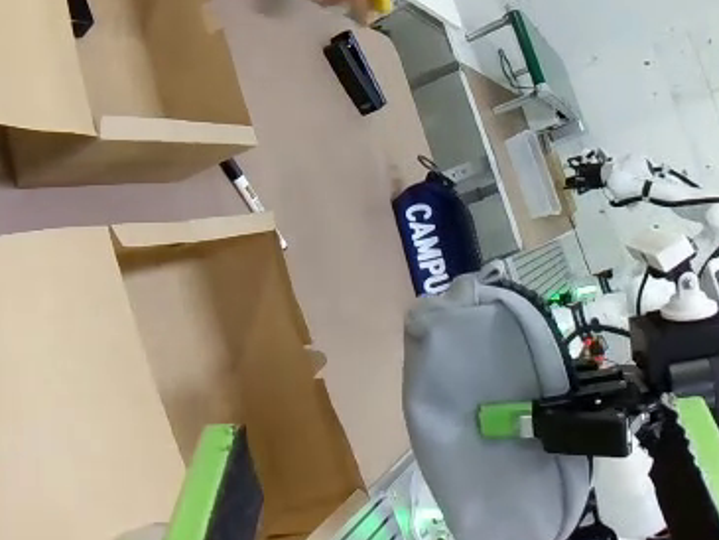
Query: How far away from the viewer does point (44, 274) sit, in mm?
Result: 348 mm
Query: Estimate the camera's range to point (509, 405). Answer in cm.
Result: 47.0 cm
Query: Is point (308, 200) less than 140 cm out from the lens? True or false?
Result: true
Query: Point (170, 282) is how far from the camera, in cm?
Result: 55.3 cm
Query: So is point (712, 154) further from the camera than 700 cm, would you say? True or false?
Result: false
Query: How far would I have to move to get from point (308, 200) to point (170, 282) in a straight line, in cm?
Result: 27.6 cm
